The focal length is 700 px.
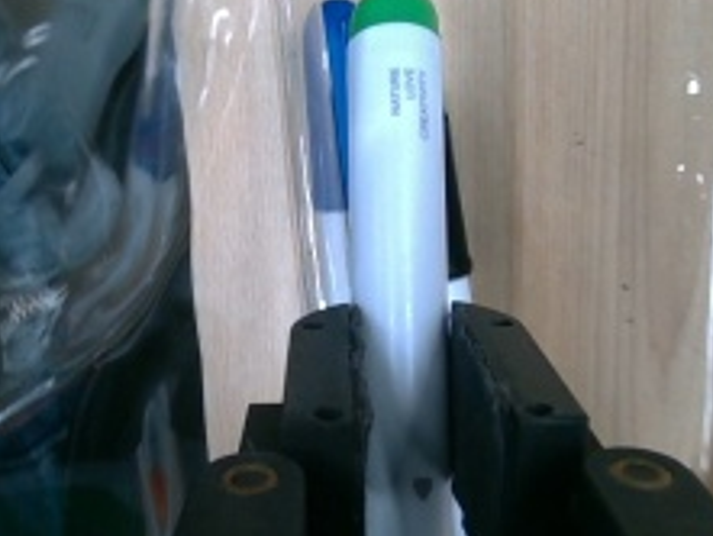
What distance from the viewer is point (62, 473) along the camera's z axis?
0.761 ft

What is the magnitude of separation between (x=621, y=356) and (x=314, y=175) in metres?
0.088

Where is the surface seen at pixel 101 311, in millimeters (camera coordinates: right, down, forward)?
(-79, 14, 215)

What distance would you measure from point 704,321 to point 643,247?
0.079ft

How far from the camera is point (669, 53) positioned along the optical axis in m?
0.164

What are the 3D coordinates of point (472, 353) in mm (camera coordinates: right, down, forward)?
(15, 11, 91)

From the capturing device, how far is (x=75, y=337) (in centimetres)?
22.3

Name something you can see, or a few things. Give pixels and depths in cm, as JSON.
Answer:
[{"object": "blue marker", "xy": [324, 169], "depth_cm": 16.5}, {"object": "green marker", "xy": [398, 247], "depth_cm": 10.0}]

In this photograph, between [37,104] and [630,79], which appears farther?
[37,104]

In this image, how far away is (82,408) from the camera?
0.744 feet

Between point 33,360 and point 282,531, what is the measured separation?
0.191 meters

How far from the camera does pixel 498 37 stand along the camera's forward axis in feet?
0.551

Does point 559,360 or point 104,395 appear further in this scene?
point 104,395

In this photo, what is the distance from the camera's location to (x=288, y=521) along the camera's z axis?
0.209 ft

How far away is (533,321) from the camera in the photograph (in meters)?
0.177

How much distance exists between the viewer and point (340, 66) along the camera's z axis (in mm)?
158

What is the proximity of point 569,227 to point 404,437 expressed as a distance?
92 mm

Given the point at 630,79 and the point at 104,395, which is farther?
the point at 104,395
